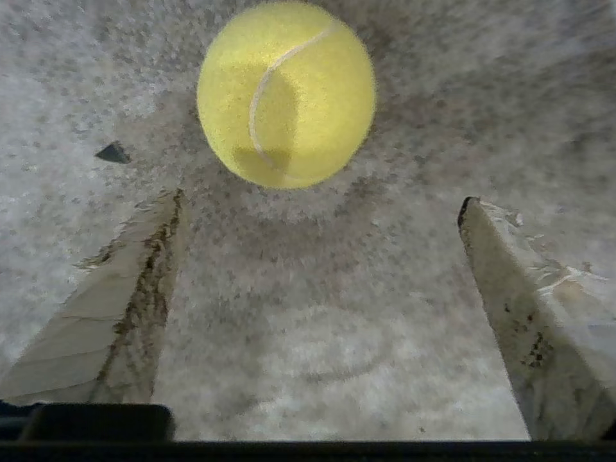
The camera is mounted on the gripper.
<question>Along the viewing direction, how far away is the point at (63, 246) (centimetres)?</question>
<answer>Approximately 23.3 cm.</answer>
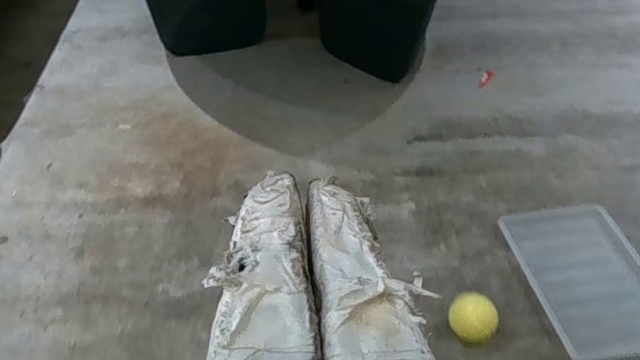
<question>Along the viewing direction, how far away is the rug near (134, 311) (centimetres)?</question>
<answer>Approximately 83.3 cm.</answer>
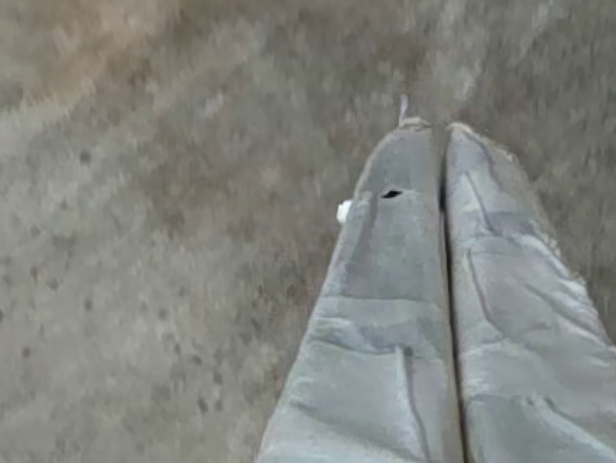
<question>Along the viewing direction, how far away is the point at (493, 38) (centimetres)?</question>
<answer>Approximately 70.4 cm.</answer>
